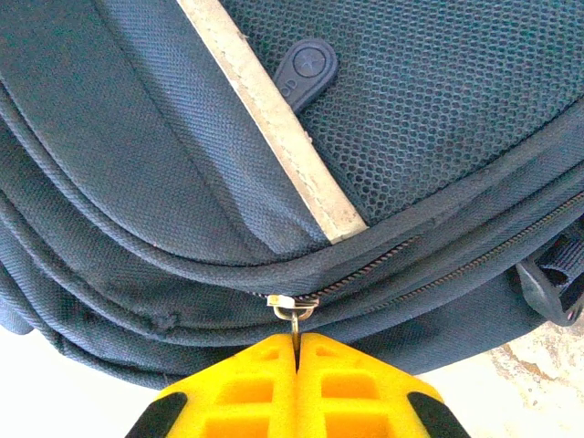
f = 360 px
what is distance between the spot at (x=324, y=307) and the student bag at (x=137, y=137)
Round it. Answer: Roughly 7 centimetres
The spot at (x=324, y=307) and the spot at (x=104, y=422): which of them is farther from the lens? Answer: The spot at (x=104, y=422)
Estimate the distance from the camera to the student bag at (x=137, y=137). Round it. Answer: Roughly 10 centimetres
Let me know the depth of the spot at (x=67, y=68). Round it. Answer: Roughly 10 centimetres
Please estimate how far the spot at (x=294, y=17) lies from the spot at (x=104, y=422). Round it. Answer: Roughly 21 centimetres
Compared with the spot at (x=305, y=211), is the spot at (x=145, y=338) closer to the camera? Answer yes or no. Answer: No
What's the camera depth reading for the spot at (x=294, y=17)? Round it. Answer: Roughly 10 centimetres
